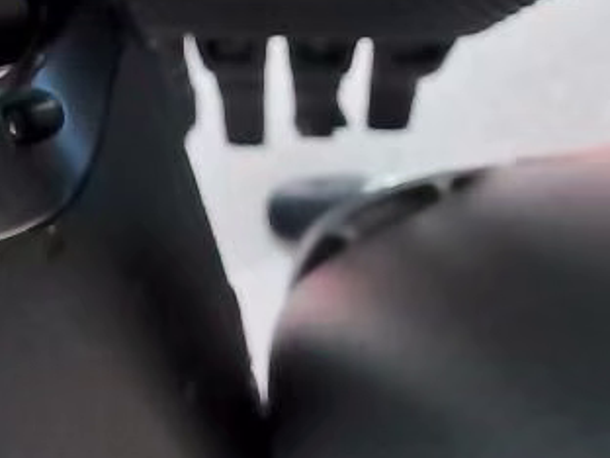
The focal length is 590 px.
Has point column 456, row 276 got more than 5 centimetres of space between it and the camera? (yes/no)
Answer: Yes.
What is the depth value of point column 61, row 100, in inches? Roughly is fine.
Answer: 2 inches.
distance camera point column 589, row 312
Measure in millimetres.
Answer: 66 millimetres.
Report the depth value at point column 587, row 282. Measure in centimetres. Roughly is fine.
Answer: 7 centimetres.
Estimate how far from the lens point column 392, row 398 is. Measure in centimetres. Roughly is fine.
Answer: 7 centimetres.
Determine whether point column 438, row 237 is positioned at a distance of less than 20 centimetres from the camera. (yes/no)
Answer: Yes.
